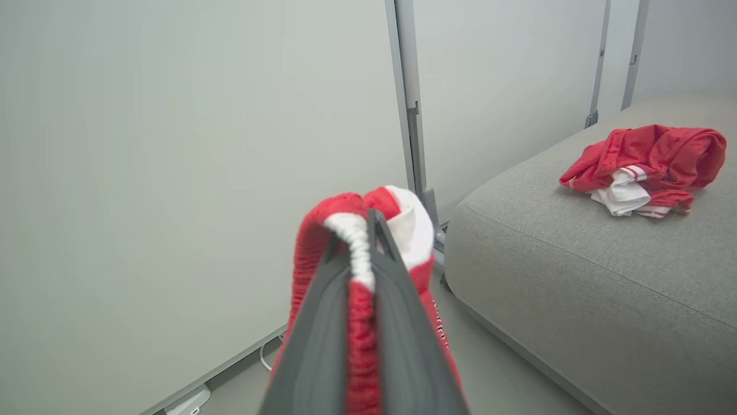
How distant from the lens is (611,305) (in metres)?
0.357

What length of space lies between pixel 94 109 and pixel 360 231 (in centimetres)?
55.0

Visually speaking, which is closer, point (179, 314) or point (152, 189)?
point (152, 189)

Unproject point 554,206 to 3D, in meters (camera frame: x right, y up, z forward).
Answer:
(0.314, -0.014, 0.476)

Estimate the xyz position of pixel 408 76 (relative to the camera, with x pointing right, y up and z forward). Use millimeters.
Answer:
(99, 308, 720)

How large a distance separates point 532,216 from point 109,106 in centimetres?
70.5

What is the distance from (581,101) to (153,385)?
1.812 m

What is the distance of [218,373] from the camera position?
663 mm

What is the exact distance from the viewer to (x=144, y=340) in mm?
544

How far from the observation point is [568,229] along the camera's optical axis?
1.406 ft

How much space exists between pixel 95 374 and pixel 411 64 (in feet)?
3.127

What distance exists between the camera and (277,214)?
2.054 ft

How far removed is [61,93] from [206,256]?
0.347 meters

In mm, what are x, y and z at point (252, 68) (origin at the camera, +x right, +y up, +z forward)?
(-216, 239, 516)

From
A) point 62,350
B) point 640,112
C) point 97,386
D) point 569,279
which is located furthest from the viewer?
point 640,112

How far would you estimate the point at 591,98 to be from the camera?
4.336 feet

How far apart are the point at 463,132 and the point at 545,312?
59.3 cm

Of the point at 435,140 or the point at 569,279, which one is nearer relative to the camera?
the point at 569,279

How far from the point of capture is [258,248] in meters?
0.624

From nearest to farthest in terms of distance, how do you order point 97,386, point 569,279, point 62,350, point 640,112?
point 569,279
point 62,350
point 97,386
point 640,112

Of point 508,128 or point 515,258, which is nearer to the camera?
point 515,258

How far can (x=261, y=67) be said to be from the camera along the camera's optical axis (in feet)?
1.718

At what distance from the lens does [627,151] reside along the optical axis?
1.340ft
